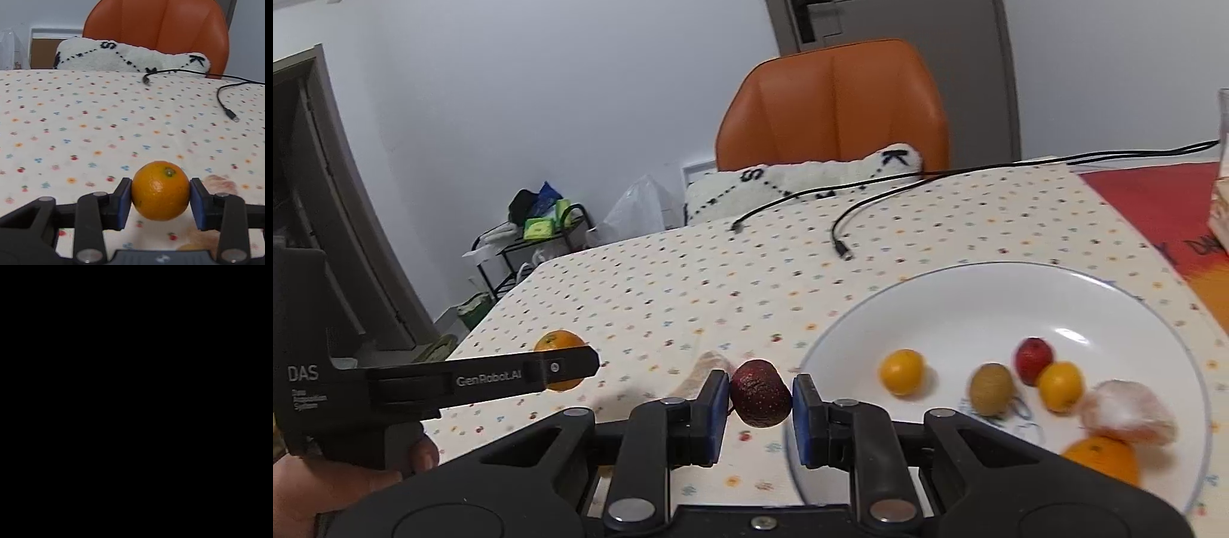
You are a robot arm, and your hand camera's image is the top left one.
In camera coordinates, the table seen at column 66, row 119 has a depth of 30.0cm.
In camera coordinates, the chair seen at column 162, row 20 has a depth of 77.8cm.
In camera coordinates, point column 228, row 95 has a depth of 42.8cm.
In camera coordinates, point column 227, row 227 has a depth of 7.5cm.
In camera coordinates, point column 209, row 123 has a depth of 33.5cm.
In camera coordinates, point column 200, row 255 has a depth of 5.9cm.
